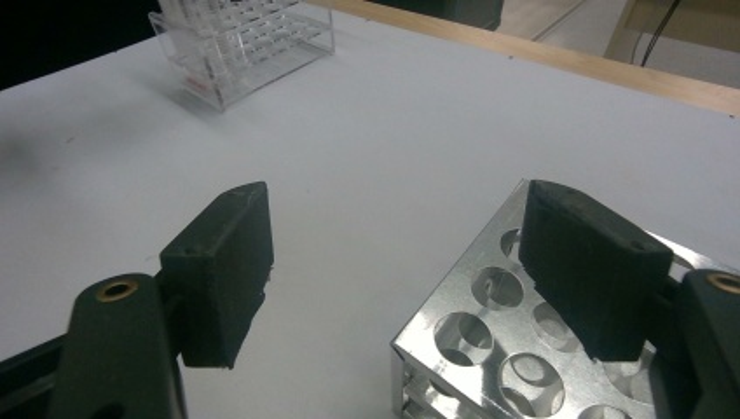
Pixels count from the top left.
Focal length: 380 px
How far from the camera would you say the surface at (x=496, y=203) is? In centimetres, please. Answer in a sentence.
The camera is separated from the surface at (x=496, y=203) by 27 cm.
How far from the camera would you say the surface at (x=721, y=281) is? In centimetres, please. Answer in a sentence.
The camera is separated from the surface at (x=721, y=281) by 7 cm.
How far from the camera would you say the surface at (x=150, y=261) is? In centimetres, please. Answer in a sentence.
The camera is separated from the surface at (x=150, y=261) by 24 cm.
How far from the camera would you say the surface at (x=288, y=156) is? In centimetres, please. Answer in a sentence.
The camera is separated from the surface at (x=288, y=156) by 31 cm.
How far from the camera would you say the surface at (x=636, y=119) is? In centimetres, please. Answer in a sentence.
The camera is separated from the surface at (x=636, y=119) by 33 cm.
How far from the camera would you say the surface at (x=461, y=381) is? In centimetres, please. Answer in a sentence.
The camera is separated from the surface at (x=461, y=381) by 11 cm.
